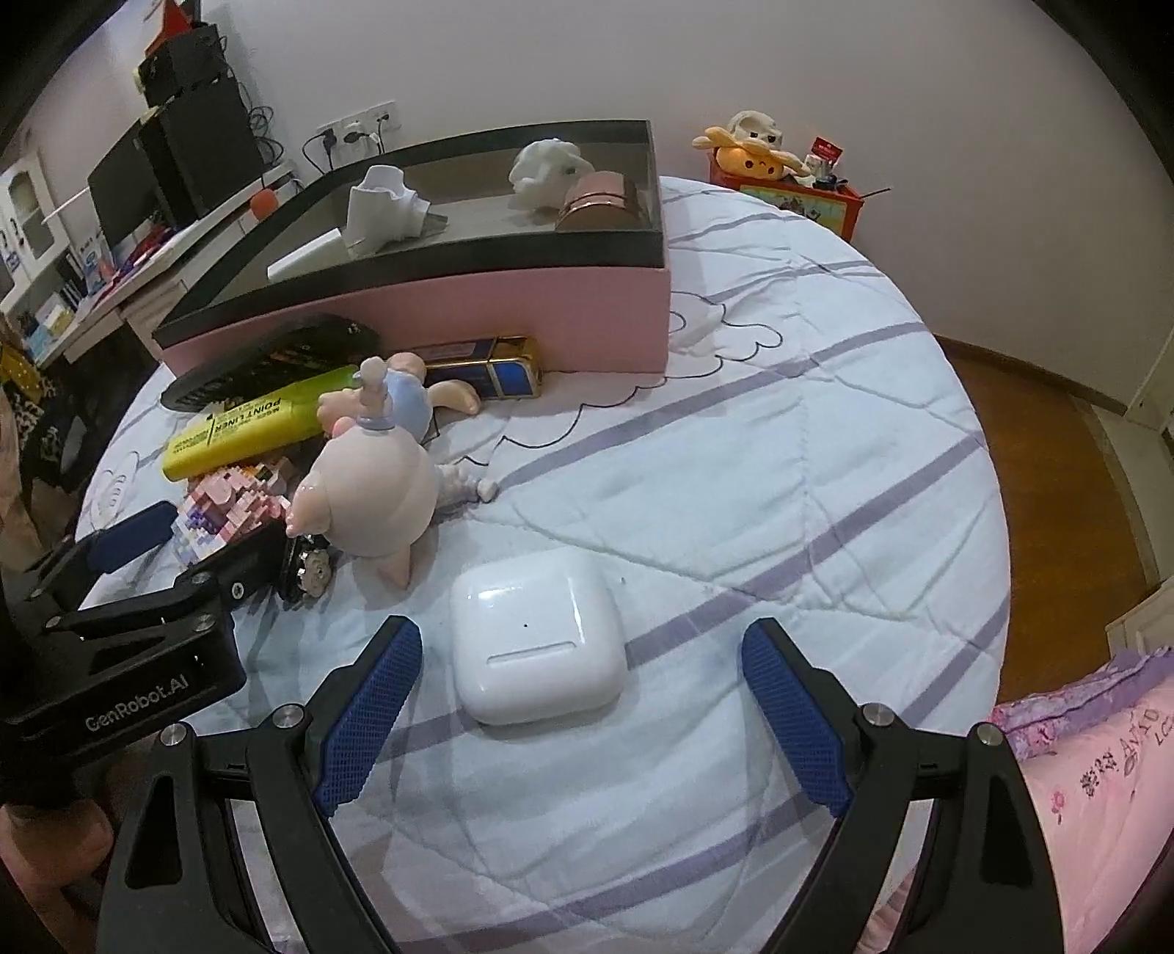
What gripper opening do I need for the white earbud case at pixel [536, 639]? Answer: 1.6 in
